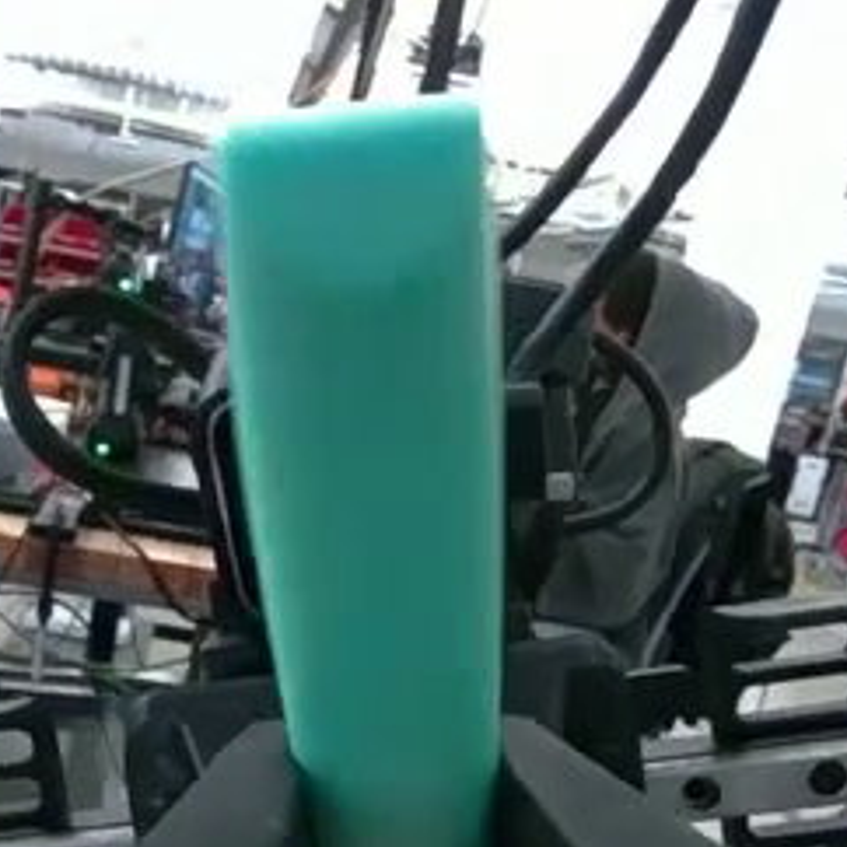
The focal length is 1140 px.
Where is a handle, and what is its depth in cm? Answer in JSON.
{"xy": [358, 467], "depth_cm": 8.2}
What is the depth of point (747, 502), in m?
1.966
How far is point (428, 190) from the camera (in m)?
0.073
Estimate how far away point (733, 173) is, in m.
4.657
